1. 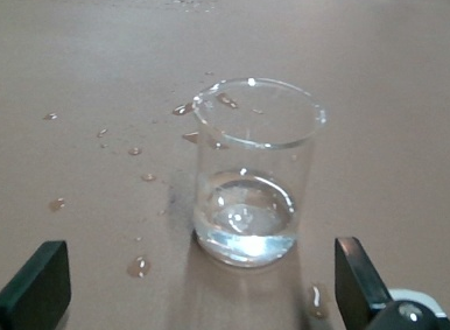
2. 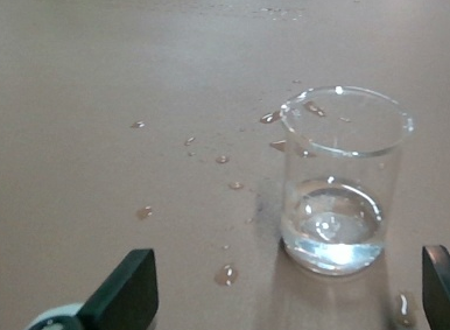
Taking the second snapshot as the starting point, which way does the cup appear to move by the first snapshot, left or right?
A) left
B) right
A) left
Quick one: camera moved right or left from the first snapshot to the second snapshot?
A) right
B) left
B) left
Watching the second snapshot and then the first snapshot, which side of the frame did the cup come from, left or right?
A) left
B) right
B) right
